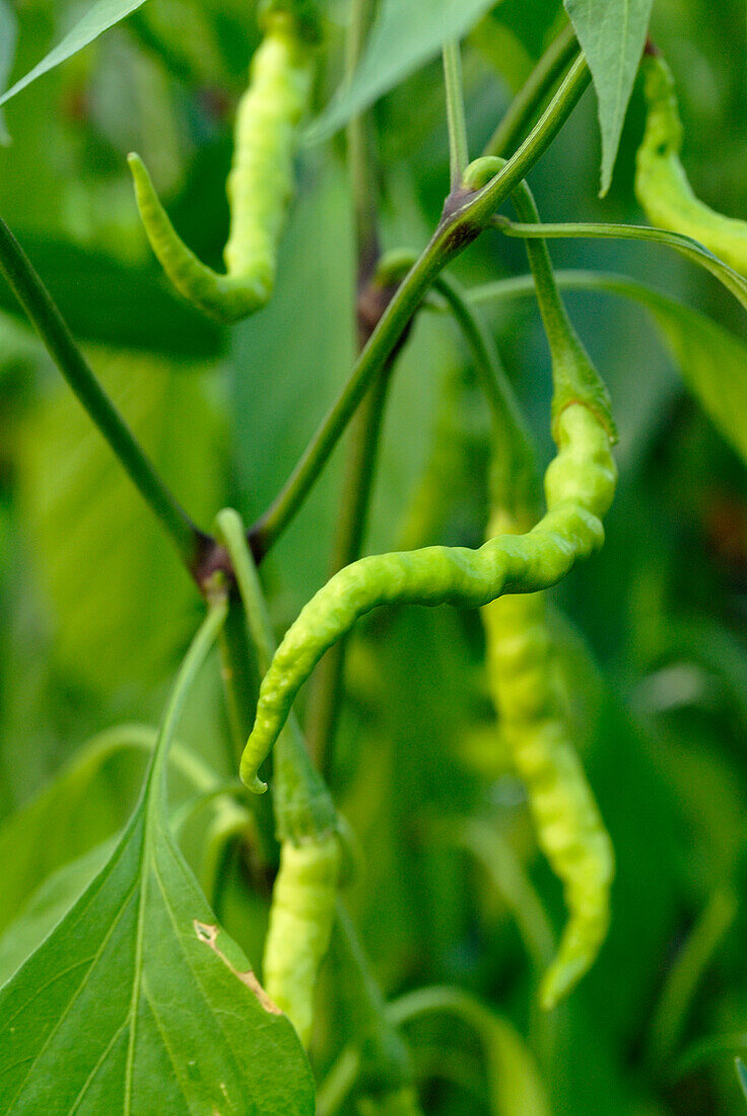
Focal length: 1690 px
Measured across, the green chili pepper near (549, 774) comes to 1.1 cm.
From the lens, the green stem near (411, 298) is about 24.3 cm away.
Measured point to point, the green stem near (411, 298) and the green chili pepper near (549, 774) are 9.5 cm apart.
